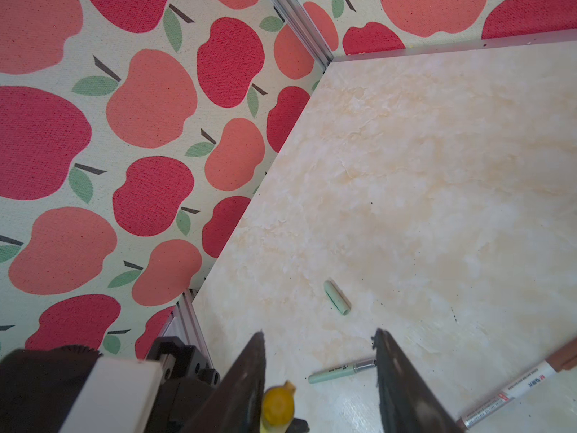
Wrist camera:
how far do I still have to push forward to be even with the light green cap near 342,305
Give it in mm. about 194 millimetres
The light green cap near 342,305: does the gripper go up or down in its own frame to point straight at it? down
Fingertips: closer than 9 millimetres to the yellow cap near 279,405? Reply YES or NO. NO
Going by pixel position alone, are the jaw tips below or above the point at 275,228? below
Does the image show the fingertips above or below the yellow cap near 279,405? above
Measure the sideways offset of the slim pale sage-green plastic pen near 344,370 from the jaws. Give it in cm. 4 centimetres right
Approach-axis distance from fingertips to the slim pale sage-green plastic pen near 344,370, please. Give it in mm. about 136 millimetres
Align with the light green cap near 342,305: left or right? right
